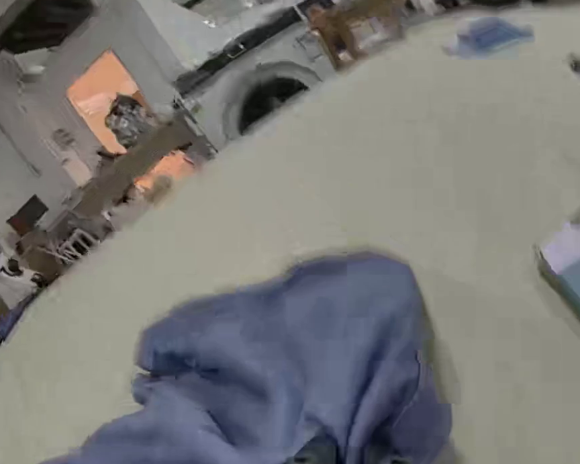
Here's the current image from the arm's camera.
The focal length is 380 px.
Prompt: how much deeper in the frame is the spot at (184, 244) than the spot at (553, 252)
a: 41.0 cm b: 79.6 cm c: 21.1 cm
Response: a

Prompt: please estimate depth for the spot at (295, 383)
a: 9.6 cm b: 5.7 cm c: 16.0 cm
Response: c

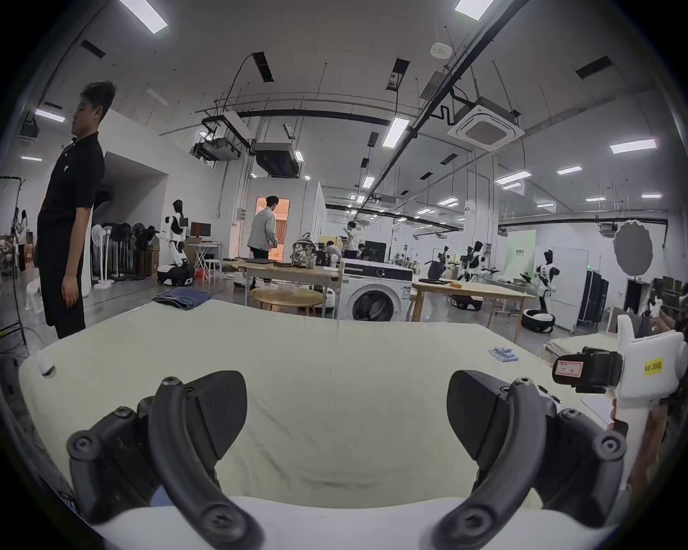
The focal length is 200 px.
Prompt: how much deeper in the frame is the spot at (466, 235) than the spot at (454, 297)
a: 323.3 cm b: 148.6 cm c: 219.2 cm
Response: c

Prompt: please estimate depth for the spot at (427, 418)
a: 41.3 cm b: 26.0 cm
Response: a

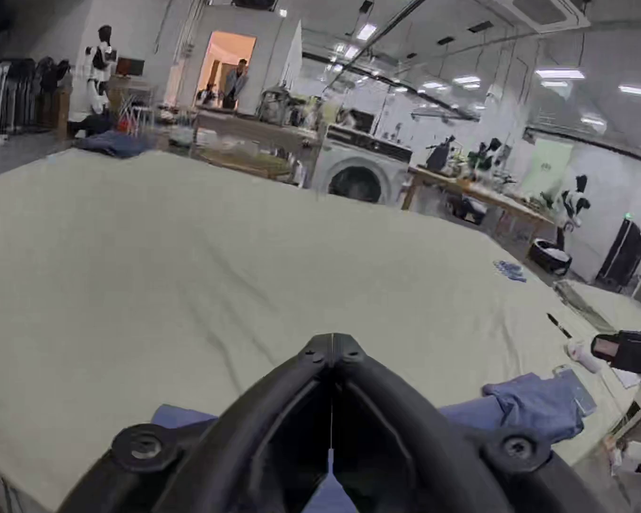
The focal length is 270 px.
Prompt: how much deeper in the frame is the spot at (301, 138) than the spot at (181, 162)
a: 64.5 cm b: 31.3 cm c: 15.2 cm
Response: a

Prompt: please estimate depth for the spot at (483, 249)
a: 188.7 cm b: 62.1 cm c: 108.2 cm d: 328.9 cm
Response: c

